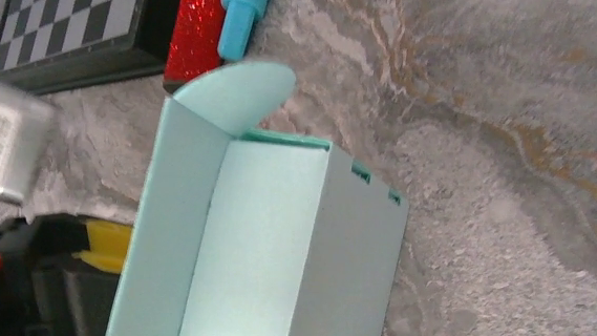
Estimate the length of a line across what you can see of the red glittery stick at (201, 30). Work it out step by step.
Actual size ≈ 3.5 cm
Edge pixels: (175, 25), (219, 34)
Size in pixels = sqrt((219 - 175)^2 + (34 - 25)^2) = 45 px
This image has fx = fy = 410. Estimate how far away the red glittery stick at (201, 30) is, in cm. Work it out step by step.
Distance from the camera = focal length * actual size / size in pixels = 410 * 3.5 / 45 = 31.9 cm
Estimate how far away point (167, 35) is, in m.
0.35
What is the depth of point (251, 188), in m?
0.14
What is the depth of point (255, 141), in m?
0.15
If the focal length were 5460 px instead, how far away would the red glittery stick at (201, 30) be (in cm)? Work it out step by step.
Distance from the camera = focal length * actual size / size in pixels = 5460 * 3.5 / 45 = 424.7 cm
